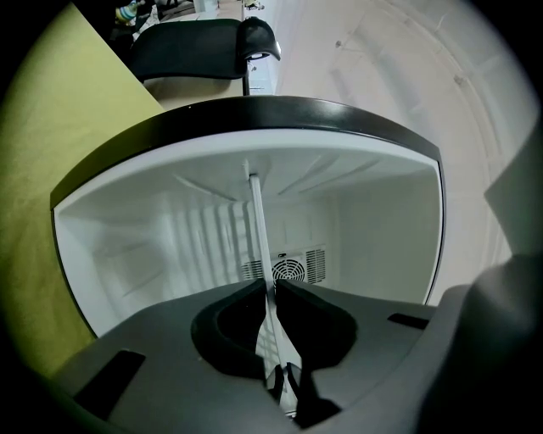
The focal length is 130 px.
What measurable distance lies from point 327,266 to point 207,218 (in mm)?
297

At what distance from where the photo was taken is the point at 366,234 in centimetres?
20.2

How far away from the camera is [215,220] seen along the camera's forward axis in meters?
0.247

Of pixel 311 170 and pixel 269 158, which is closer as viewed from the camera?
pixel 269 158

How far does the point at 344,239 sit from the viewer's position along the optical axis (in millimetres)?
263

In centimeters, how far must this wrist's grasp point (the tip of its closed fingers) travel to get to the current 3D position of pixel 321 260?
21.5

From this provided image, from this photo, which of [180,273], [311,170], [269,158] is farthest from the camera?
[180,273]

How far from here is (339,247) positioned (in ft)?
0.921

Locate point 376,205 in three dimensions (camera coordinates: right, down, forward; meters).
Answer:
(0.169, -0.018, 0.175)

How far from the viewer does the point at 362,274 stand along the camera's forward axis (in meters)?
0.213

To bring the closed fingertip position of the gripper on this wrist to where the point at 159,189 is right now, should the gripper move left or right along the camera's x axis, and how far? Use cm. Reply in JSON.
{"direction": "left", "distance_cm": 11.2}

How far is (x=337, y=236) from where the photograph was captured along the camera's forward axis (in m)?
0.283

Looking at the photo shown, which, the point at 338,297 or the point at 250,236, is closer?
the point at 338,297

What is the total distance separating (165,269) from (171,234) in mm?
76

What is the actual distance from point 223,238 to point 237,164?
20.6cm

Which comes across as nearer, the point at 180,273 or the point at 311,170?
the point at 311,170

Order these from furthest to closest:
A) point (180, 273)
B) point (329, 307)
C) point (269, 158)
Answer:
1. point (180, 273)
2. point (269, 158)
3. point (329, 307)

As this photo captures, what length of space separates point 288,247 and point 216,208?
0.559 ft

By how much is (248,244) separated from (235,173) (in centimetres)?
19.2

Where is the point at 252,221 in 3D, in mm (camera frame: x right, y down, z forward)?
(-41, 10, 258)

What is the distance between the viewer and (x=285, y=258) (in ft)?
0.870

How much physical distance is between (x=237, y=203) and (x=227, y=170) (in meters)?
0.166

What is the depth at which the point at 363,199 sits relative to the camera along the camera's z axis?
0.200 meters

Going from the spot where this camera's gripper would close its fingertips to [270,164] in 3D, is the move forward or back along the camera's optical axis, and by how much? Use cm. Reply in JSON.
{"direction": "back", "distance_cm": 2.1}

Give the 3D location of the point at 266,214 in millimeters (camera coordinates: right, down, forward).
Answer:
(-12, -3, 262)

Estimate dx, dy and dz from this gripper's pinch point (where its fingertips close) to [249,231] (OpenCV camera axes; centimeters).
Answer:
(-5.7, -2.2, 14.9)

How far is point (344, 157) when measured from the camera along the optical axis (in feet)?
0.225
